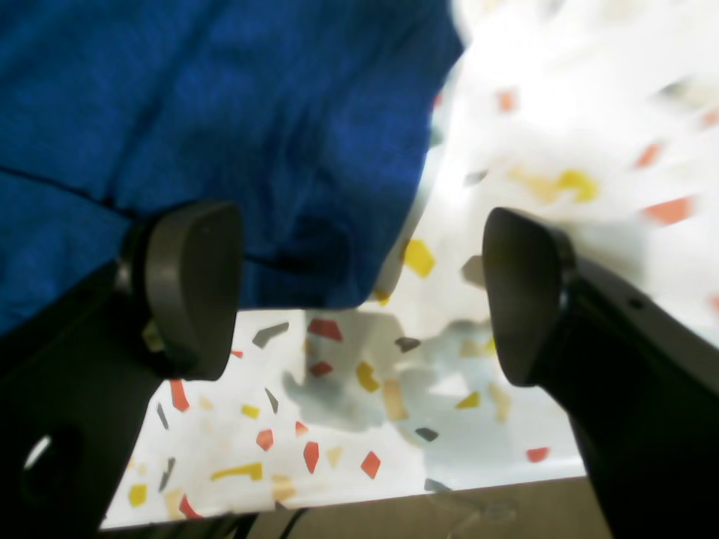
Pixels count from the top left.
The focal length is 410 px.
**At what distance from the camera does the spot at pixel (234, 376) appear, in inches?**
7 inches

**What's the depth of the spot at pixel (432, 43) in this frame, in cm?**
12 centimetres

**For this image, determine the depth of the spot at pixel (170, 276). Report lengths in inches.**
3 inches

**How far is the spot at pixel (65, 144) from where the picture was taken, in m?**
0.17 metres

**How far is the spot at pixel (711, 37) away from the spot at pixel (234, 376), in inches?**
8 inches

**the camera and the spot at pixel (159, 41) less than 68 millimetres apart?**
Nope

